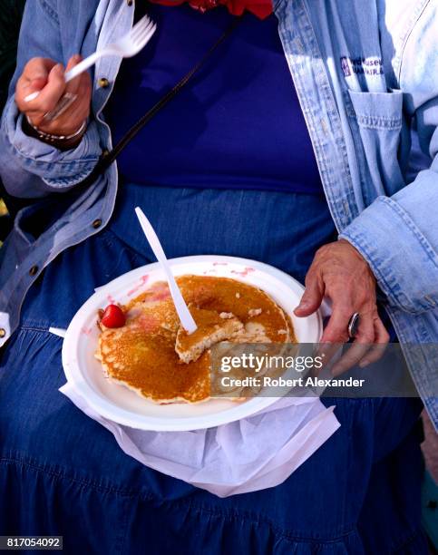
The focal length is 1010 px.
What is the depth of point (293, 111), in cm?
112.2
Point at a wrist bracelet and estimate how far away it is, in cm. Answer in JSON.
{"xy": [56, 137], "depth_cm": 115.0}
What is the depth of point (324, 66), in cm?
111.1
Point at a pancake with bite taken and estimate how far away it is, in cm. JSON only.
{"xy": [178, 351], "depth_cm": 101.6}
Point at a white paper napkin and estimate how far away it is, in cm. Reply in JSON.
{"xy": [228, 445], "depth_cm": 98.6}
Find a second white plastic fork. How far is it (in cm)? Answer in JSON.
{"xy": [119, 46], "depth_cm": 112.6}
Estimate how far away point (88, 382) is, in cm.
100.7
